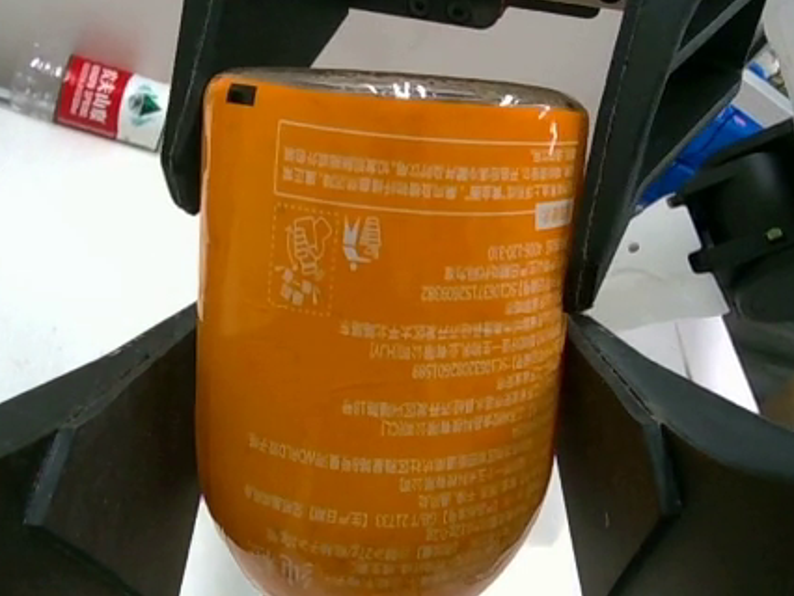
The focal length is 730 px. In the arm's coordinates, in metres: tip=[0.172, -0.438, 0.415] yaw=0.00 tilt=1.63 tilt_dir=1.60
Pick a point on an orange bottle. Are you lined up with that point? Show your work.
Orange bottle: at (383, 377)
Where the gripper would land, going straight down: below the image
Error right in the image ≈ -0.017 m
Error up in the image ≈ -0.038 m (measured in the arm's xy plane; from this camera angle, the point appears above the landing spot)
Image right, in the arm's axes = (cos(yaw), sin(yaw)) = (cos(0.00), sin(0.00)) = (1.000, 0.000)
Image up, in the arm's axes = (-sin(yaw), cos(yaw)) = (0.000, 1.000)
Move = error right × image right + error up × image up = -0.017 × (1.000, 0.000) + (-0.038) × (0.000, 1.000) = (-0.017, -0.038) m
New position = tip + move = (0.172, -0.438) + (-0.017, -0.038) = (0.155, -0.476) m
Distance to move = √((-0.017)² + (-0.038)²) = 0.042 m
Lined up (within 0.02 m)? 0.042 ≥ 0.02, so no
